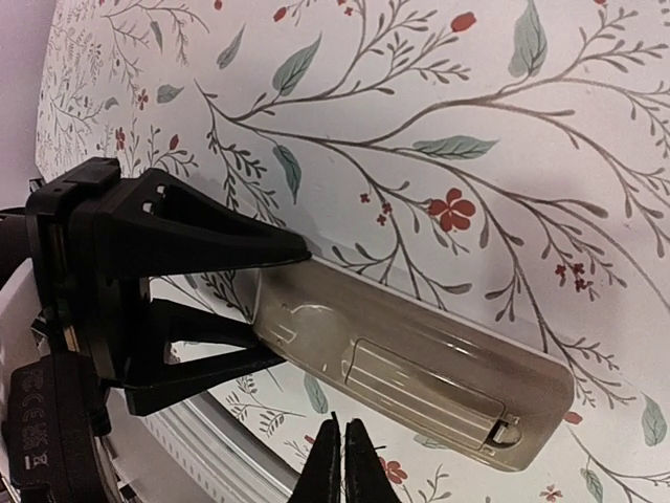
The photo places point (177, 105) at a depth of 18.6 cm.
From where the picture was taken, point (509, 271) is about 11.1 cm away.
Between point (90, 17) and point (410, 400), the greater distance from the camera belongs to point (90, 17).
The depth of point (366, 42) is 12.0 cm.
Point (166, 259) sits 10.9 cm from the camera.
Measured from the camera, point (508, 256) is 11.0 cm away.
